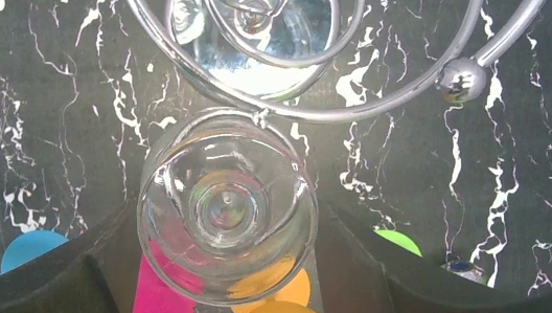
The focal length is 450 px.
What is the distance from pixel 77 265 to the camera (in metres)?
0.085

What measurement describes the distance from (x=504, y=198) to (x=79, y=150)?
378 mm

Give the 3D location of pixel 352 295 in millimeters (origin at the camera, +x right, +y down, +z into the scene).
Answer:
(16, 30, 101)

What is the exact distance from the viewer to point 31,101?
0.368 m

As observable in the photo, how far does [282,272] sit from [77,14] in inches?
12.48

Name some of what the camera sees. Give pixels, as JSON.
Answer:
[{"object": "chrome wine glass rack", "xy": [461, 82]}, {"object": "clear wine glass", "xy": [226, 204]}]

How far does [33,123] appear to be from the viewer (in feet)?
1.213

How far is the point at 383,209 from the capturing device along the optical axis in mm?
413

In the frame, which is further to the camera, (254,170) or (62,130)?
(62,130)

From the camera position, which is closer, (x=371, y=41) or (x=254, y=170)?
(x=254, y=170)

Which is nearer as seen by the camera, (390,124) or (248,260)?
(248,260)

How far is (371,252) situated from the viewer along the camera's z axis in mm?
97

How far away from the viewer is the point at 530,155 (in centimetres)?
42.2

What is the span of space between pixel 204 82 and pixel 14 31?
0.295m

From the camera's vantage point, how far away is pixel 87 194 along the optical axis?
382mm

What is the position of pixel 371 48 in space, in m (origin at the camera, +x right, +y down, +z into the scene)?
(0.081, -0.092, 0.395)

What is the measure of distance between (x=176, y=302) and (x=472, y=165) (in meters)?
0.286

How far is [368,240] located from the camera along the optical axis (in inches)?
4.17
